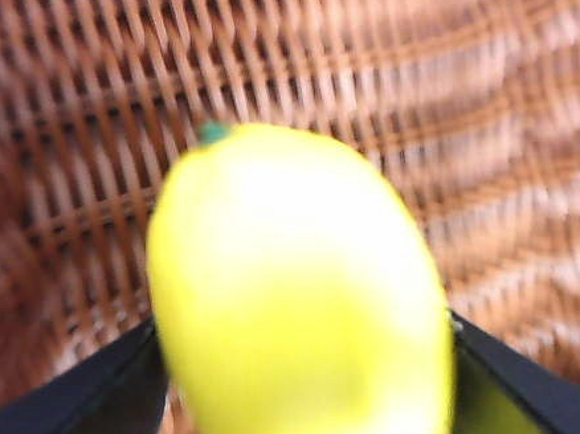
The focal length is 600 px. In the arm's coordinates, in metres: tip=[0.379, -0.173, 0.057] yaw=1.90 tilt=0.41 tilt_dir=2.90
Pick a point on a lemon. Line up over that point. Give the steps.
Lemon: at (301, 312)
Spot straight below the gripper: (308, 350)
Offset right in the picture ≈ -0.008 m
Offset up in the picture ≈ 0.013 m
Picture right, in the arm's axes = (cos(yaw), sin(yaw)) = (cos(1.90), sin(1.90)) = (-0.323, 0.946)
Picture up, in the arm's axes = (-sin(yaw), cos(yaw)) = (-0.946, -0.323)
Move = offset right × picture right + offset up × picture up = -0.008 × (-0.323, 0.946) + 0.013 × (-0.946, -0.323) = (-0.010, -0.012) m
Target = tip + move = (0.379, -0.173) + (-0.010, -0.012) = (0.369, -0.185) m
Length of the move = √((-0.010)² + (-0.012)²) = 0.016 m
Lined up before moving (within 0.02 m)? 0.016 < 0.02, so yes
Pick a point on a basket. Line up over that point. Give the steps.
Basket: at (534, 86)
Spot straight below the gripper: (308, 350)
Offset right in the picture ≈ 0.068 m
Offset up in the picture ≈ 0.061 m
Picture right, in the arm's axes = (cos(yaw), sin(yaw)) = (cos(1.90), sin(1.90)) = (-0.323, 0.946)
Picture up, in the arm's axes = (-sin(yaw), cos(yaw)) = (-0.946, -0.323)
Move = offset right × picture right + offset up × picture up = 0.068 × (-0.323, 0.946) + 0.061 × (-0.946, -0.323) = (-0.080, 0.045) m
Target = tip + move = (0.379, -0.173) + (-0.080, 0.045) = (0.299, -0.128) m
Length of the move = √((-0.080)² + 0.045²) = 0.092 m
Lined up before moving (within 0.02 m)? 0.092 ≥ 0.02, so no
